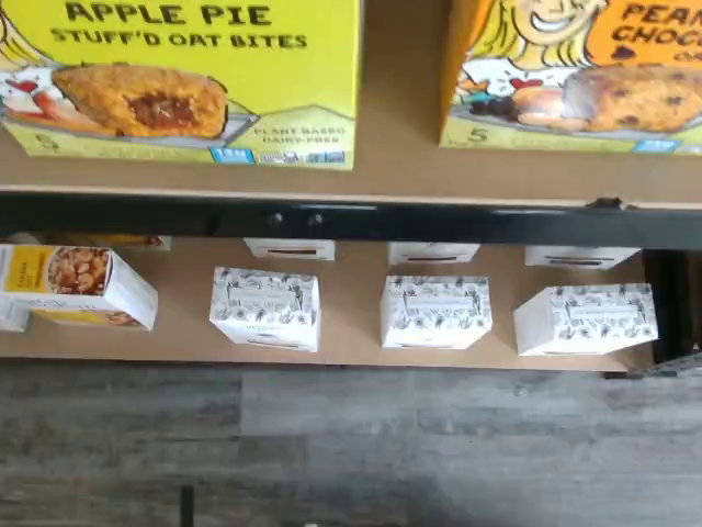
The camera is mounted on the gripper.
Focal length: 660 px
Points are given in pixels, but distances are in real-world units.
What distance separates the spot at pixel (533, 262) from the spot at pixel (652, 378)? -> 26.4 cm
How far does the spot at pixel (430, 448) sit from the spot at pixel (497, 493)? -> 11.5 cm
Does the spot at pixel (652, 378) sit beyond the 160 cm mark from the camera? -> No
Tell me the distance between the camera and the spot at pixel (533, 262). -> 98.2 cm
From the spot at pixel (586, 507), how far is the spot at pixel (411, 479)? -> 25.7 cm
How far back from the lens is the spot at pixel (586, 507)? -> 97.4 cm
